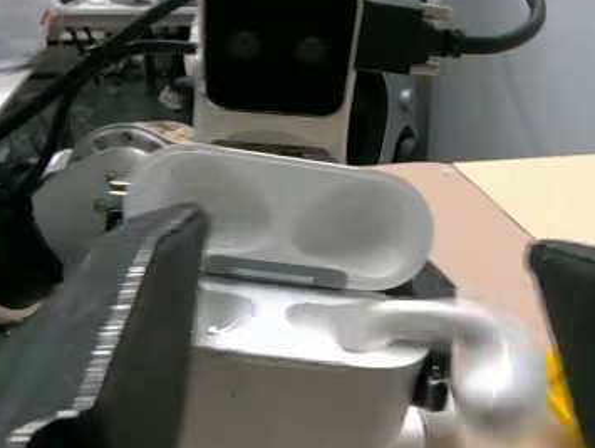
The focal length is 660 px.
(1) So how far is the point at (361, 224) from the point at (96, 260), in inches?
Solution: 3
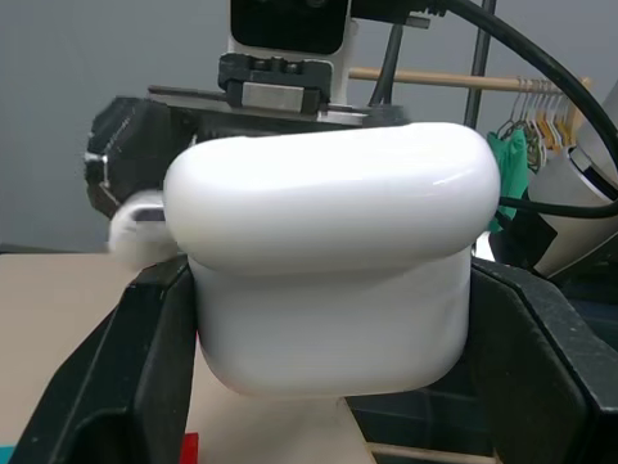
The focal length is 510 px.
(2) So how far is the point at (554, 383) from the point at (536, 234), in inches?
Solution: 11
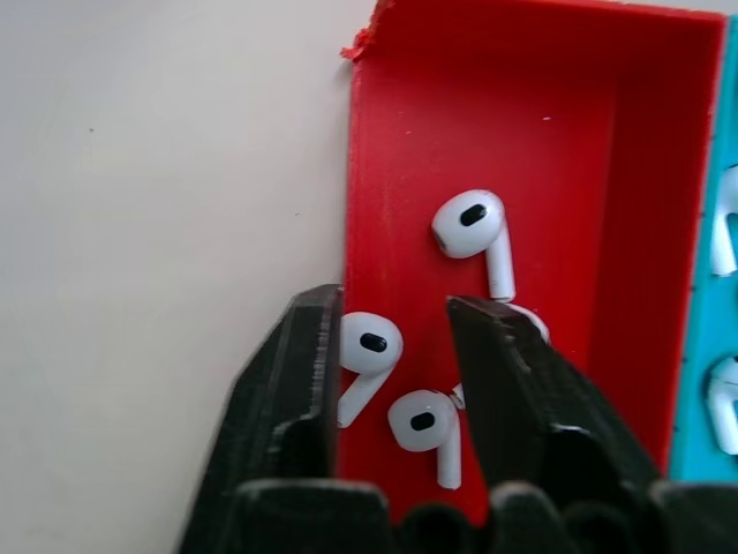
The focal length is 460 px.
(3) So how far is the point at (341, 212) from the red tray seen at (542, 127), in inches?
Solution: 2
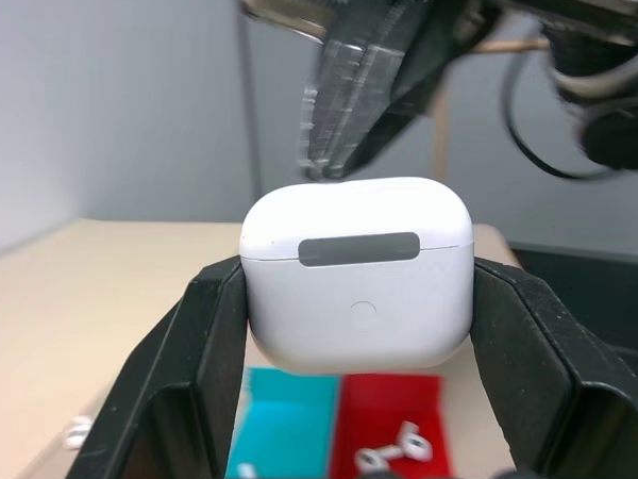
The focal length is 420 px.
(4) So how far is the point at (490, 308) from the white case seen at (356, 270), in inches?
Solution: 1
